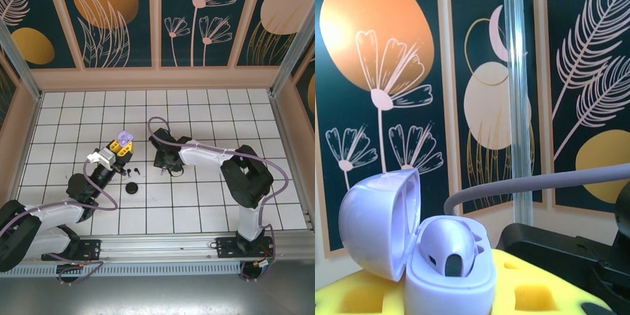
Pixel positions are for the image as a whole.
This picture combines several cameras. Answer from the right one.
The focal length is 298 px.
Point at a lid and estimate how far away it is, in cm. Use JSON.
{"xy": [375, 223], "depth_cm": 6.4}
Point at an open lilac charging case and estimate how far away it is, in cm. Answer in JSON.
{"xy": [448, 290], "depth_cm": 5.8}
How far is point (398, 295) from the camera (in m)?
0.07
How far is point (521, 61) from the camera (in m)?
0.88
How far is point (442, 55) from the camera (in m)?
0.74
